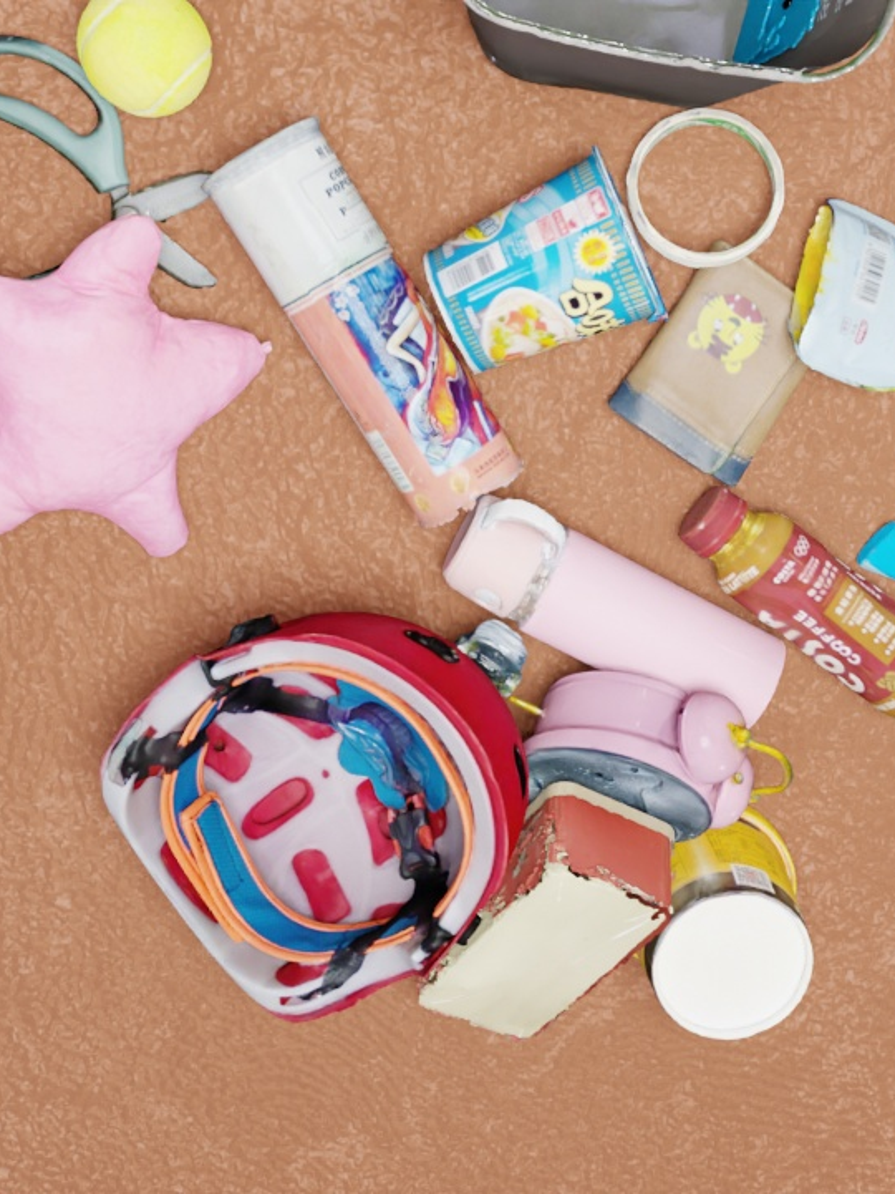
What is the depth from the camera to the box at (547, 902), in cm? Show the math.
Edge pixels: (631, 808), (495, 1032)
Real size across the view: about 15.0 cm
Apparent size = sqrt((631 - 495)^2 + (1032 - 808)^2) = 262 px
Focal length: about 1520 px
Distance from the camera = focal length * real size / apparent size = 1520 * 15.0 / 262 = 87.0 cm
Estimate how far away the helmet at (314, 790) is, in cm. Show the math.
Edge pixels: (177, 912), (495, 682)
Real size across the view: about 21.3 cm
Apparent size = sqrt((495 - 177)^2 + (912 - 682)^2) = 392 px
Distance from the camera = focal length * real size / apparent size = 1520 * 21.3 / 392 = 82.6 cm
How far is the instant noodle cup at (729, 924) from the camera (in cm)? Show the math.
Edge pixels: (745, 811), (745, 1039)
Real size across the view: about 13.5 cm
Apparent size = 1039 - 811 = 228 px
Distance from the camera = focal length * real size / apparent size = 1520 * 13.5 / 228 = 90.0 cm
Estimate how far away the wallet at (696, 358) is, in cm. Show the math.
Edge pixels: (780, 281), (668, 448)
Real size across the view: about 11.4 cm
Apparent size = sqrt((780 - 668)^2 + (448 - 281)^2) = 201 px
Distance from the camera = focal length * real size / apparent size = 1520 * 11.4 / 201 = 86.2 cm
